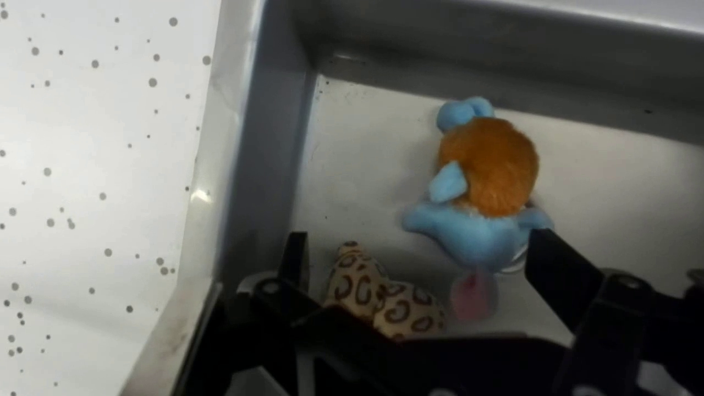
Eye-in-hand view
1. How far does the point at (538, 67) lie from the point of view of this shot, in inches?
6.9 in
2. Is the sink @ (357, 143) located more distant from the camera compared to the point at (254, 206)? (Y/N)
Y
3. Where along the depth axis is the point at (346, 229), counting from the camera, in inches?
8.4 in
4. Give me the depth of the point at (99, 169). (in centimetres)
15.1 cm
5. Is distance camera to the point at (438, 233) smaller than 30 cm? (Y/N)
Y
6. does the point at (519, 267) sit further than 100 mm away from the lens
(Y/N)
Y
